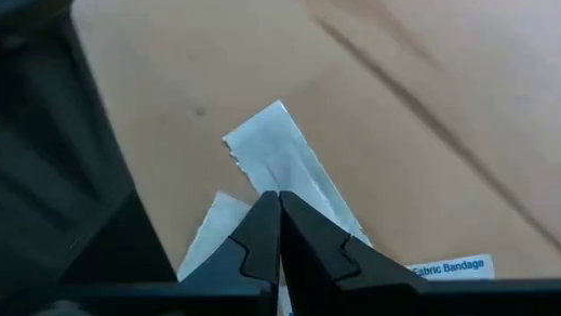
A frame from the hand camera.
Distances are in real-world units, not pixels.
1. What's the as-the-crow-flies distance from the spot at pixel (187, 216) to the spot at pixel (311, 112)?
5.1 cm.
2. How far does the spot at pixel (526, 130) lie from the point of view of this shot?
9.8 cm.
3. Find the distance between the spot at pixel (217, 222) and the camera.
11.1 cm.
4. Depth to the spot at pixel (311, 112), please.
10.8 cm.
